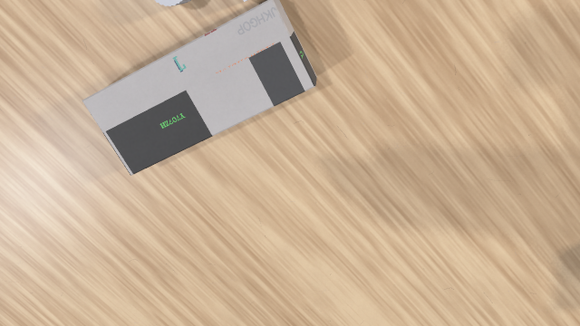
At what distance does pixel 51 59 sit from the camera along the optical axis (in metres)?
0.310

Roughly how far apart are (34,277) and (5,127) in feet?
0.377

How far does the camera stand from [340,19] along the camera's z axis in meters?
0.289

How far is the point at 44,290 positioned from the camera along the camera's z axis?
1.223 ft

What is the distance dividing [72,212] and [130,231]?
42mm

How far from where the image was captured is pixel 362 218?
1.093 ft

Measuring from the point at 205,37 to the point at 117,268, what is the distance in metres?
0.187

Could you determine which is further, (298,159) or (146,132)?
(298,159)

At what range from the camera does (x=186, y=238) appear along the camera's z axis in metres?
0.348

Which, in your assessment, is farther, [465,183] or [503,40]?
[465,183]

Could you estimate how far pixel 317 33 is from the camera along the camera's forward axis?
0.961 feet

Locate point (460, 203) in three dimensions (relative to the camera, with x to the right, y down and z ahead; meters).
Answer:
(0.110, 0.026, 0.324)

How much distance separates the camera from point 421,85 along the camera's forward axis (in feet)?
0.982

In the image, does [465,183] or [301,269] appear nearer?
[465,183]

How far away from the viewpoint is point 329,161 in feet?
1.052

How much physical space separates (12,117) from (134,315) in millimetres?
164

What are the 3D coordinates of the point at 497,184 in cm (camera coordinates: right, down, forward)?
(13.1, 1.3, 31.8)

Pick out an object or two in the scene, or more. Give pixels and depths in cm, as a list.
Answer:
- box [203, 87]: 28.0 cm
